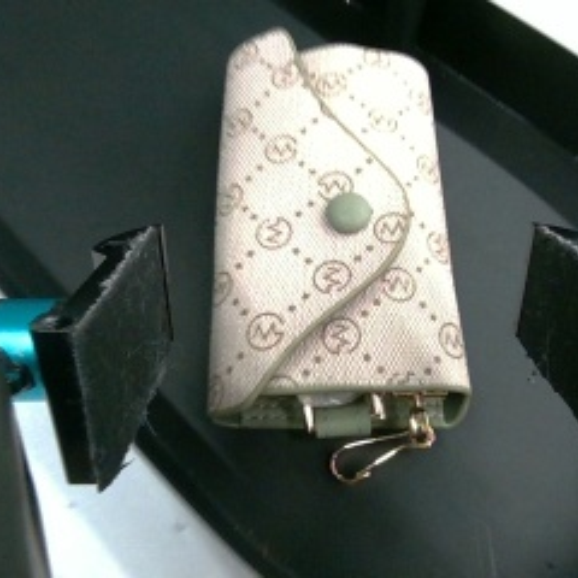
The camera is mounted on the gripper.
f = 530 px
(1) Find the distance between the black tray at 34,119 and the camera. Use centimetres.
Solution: Roughly 17.0 centimetres from the viewpoint.
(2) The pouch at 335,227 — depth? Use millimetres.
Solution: It's about 119 millimetres away.
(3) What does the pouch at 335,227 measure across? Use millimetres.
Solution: Probably around 57 millimetres.
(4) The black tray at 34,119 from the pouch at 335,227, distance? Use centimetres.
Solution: They're about 11.6 centimetres apart.
